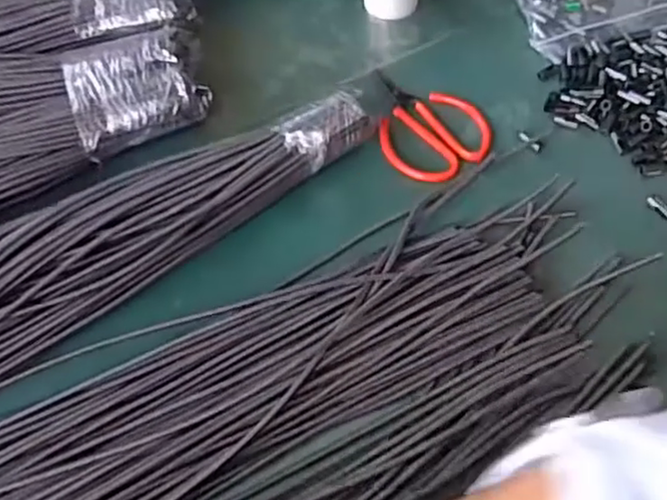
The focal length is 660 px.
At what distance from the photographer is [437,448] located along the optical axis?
0.373m

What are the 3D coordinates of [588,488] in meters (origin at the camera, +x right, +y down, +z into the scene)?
(0.085, 0.077, 0.223)

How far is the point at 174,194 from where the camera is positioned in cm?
42.6

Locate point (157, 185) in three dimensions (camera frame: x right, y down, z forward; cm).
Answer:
(-10.5, -4.3, 43.0)

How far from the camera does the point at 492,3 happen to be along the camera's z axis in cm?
53.3

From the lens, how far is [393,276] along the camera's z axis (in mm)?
412

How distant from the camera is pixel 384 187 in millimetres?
466

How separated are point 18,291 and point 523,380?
11.31 inches

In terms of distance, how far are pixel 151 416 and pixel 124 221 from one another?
4.38 inches

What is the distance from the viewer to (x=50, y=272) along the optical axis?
41.2 centimetres

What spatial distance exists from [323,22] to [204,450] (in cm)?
34.5

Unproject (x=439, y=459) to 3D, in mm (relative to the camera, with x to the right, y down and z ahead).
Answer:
(58, 107, 369)

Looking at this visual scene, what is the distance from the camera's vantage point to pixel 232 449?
0.378m

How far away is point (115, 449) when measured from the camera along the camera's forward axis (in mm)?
394

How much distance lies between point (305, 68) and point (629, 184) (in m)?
0.267

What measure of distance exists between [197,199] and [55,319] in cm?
10.1

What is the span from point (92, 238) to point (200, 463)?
142 mm

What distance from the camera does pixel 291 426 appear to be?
38.3cm
